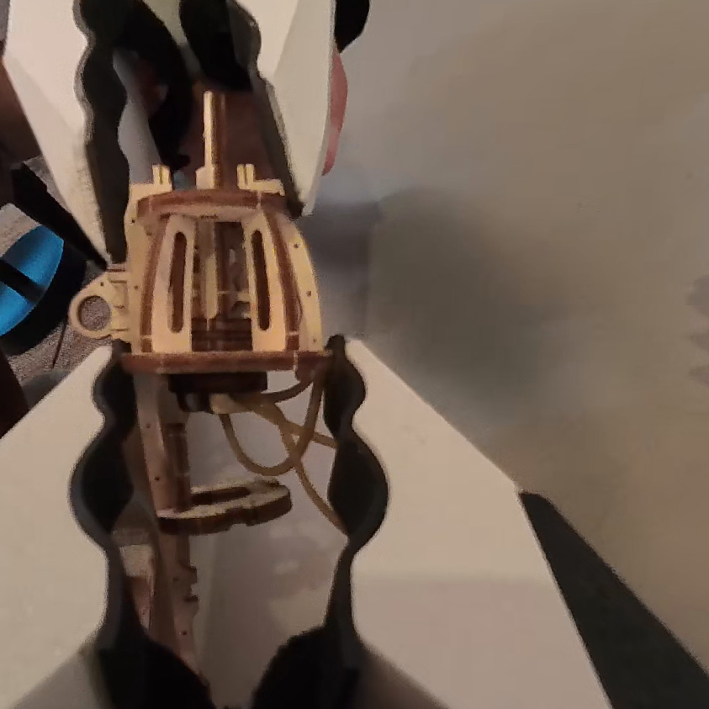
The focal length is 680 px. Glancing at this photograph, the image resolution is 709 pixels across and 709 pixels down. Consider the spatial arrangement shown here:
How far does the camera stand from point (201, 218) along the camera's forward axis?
0.434 ft

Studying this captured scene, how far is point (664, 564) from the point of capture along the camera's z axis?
17.3cm

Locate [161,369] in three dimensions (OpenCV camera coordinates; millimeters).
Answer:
(-35, 3, 117)

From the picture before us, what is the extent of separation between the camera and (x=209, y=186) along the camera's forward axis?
13.0 cm

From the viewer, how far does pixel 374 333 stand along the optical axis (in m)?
0.254

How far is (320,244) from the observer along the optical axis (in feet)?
0.960

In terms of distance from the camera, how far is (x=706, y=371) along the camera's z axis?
194 millimetres

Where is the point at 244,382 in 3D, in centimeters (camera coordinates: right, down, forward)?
(-2.2, 0.6, 12.9)

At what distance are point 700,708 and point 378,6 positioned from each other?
0.356 meters

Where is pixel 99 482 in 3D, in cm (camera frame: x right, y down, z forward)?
(-3.8, 1.9, 9.4)

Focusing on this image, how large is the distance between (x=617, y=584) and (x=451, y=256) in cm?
18.2

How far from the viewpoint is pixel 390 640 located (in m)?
0.072

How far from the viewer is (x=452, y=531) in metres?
0.088

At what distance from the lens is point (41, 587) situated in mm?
71
